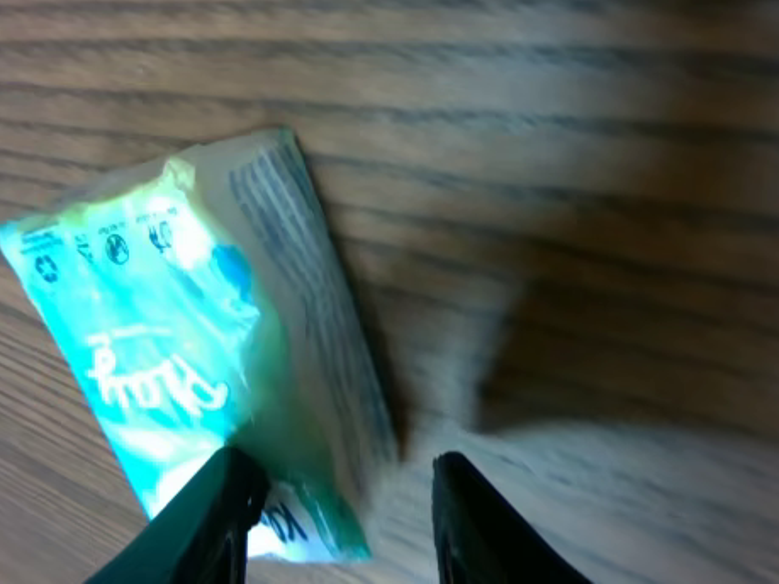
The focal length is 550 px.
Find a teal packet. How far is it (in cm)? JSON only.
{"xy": [177, 267], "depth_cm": 7.7}
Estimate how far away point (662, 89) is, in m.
0.070
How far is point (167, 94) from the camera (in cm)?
10.0
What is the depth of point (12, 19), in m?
0.108
